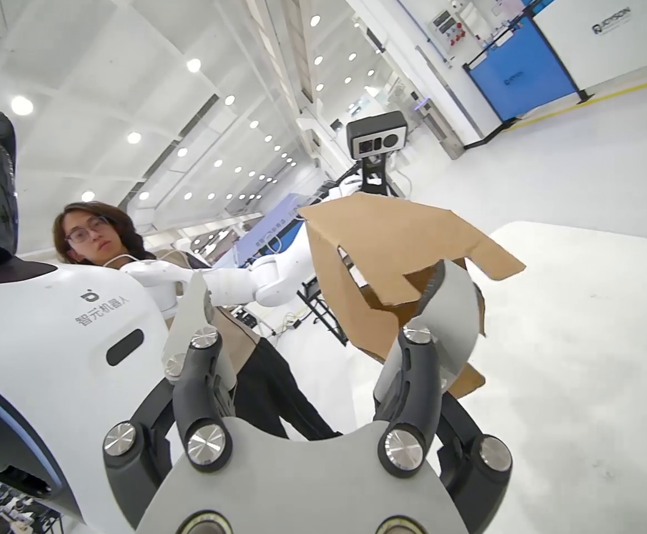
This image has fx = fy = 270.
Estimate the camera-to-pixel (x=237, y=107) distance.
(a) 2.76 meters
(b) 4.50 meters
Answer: b
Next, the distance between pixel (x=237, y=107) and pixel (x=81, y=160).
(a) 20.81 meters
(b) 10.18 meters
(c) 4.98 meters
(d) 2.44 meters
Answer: d
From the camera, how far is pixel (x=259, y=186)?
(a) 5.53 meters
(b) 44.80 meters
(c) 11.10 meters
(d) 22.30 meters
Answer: a
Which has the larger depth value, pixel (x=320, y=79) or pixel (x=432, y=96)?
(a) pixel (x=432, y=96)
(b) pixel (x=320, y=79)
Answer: b
